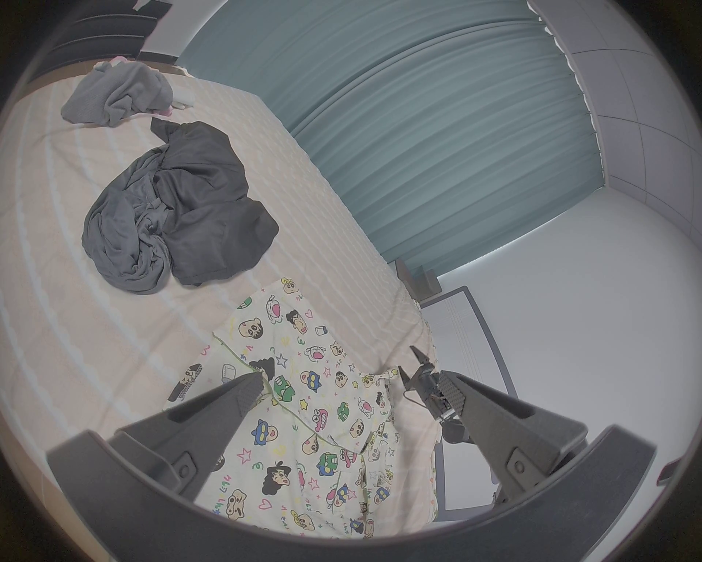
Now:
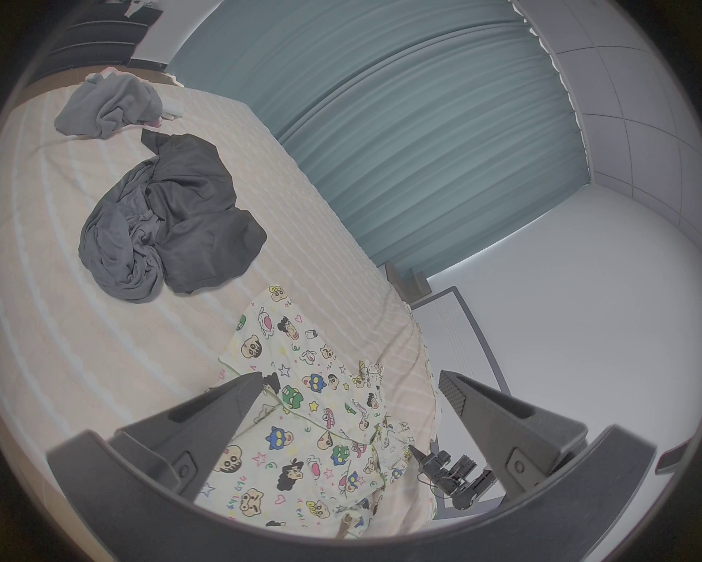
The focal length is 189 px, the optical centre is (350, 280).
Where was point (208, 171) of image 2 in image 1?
[220, 159]
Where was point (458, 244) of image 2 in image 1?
[470, 244]
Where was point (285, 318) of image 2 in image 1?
[295, 311]
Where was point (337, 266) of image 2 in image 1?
[348, 262]
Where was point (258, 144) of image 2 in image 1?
[270, 136]
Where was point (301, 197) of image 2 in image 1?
[313, 190]
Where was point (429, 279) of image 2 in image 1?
[439, 278]
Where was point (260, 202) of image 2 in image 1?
[272, 193]
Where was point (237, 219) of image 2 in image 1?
[249, 209]
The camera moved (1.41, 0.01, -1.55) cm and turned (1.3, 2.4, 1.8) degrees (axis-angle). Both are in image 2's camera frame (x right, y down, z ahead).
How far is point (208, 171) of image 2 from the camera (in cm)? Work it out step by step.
In image 1: (220, 159)
Lens distortion: too large to triangulate
Depth by eye ≈ 29.8 cm
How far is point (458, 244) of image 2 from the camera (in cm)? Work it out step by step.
In image 1: (470, 244)
Lens distortion: too large to triangulate
Depth by eye ≈ 158.0 cm
